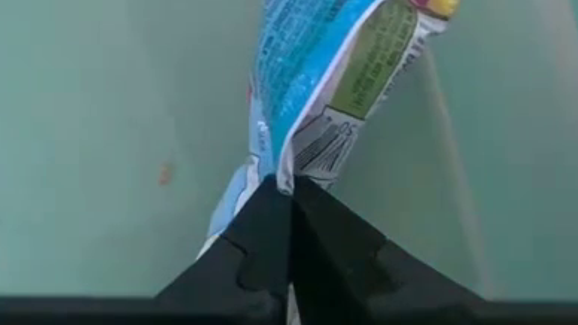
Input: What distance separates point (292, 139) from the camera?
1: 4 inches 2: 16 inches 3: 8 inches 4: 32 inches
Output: 1: 4 inches
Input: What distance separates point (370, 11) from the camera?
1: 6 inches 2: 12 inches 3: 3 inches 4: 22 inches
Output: 3: 3 inches
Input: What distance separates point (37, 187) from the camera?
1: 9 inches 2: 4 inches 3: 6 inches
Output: 3: 6 inches
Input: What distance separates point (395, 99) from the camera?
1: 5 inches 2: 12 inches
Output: 1: 5 inches
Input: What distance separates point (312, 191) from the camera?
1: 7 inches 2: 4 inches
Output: 2: 4 inches
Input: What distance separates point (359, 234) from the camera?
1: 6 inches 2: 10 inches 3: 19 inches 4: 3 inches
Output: 4: 3 inches
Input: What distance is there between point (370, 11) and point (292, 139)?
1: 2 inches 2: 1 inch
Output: 2: 1 inch
